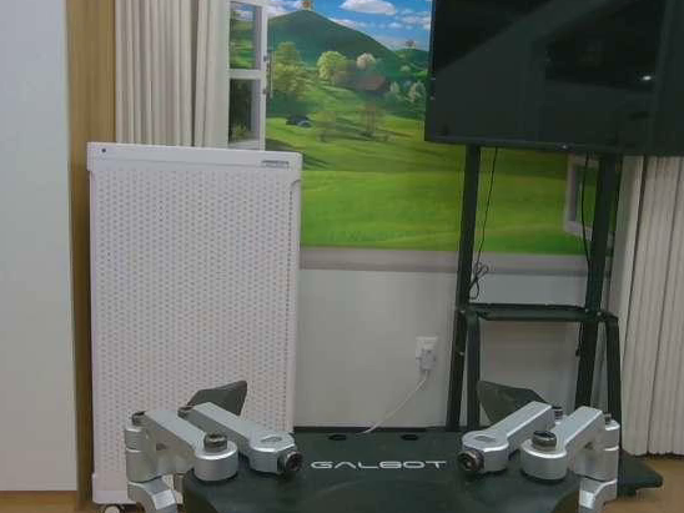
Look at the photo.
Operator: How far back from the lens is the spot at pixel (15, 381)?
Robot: 1.34m.
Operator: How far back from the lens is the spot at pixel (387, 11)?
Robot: 1.82m.
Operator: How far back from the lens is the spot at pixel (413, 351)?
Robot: 1.95m.
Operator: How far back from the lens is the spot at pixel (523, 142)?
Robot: 1.65m.
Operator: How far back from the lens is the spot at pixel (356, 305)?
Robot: 1.91m.
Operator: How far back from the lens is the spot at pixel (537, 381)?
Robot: 2.00m.
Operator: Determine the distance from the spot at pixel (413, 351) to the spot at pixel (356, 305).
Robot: 0.30m.
